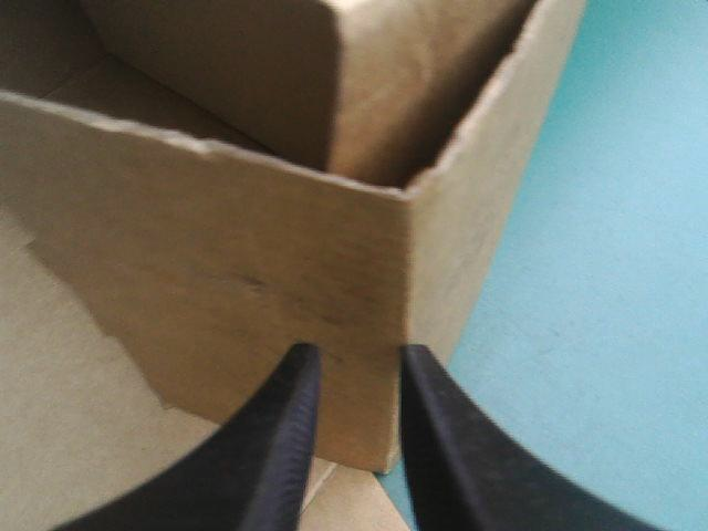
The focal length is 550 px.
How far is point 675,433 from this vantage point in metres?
0.23

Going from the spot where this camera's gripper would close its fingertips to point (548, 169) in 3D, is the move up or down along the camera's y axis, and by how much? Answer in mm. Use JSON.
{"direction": "up", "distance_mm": 72}

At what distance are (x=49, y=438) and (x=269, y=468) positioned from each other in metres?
0.20

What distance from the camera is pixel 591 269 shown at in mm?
276

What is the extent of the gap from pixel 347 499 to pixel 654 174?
0.24 meters

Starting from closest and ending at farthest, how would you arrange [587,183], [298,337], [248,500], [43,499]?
[248,500]
[298,337]
[43,499]
[587,183]

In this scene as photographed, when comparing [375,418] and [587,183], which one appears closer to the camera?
[375,418]

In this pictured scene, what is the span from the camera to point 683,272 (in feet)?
0.90

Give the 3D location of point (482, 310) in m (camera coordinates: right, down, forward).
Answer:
(0.063, 0.034, 0.264)

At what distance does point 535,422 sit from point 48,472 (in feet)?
0.67

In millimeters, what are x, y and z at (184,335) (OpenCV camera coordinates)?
(-55, 31, 178)

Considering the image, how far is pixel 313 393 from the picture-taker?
95 mm

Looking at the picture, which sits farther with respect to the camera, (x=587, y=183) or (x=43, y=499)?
(x=587, y=183)

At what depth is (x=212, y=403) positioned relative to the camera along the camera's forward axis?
222 millimetres

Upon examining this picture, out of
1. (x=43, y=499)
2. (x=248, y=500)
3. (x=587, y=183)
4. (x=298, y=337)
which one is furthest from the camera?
(x=587, y=183)

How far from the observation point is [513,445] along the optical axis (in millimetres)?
81

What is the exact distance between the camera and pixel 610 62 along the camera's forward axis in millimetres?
354

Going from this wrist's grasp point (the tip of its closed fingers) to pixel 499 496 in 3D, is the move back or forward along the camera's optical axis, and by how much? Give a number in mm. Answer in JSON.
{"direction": "back", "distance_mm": 56}

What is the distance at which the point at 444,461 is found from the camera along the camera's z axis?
7.7 centimetres

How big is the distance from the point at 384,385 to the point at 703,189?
24.7 centimetres

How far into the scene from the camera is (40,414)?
23.3cm

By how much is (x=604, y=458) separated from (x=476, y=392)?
0.06 metres

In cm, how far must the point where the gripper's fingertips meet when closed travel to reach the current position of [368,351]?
1.5

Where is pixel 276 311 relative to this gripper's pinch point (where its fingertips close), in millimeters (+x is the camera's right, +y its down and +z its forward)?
(-21, -14, 17)

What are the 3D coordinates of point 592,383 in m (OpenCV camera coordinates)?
(0.107, 0.064, 0.246)

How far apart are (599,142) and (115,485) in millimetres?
302

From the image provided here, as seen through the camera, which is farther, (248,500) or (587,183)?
(587,183)
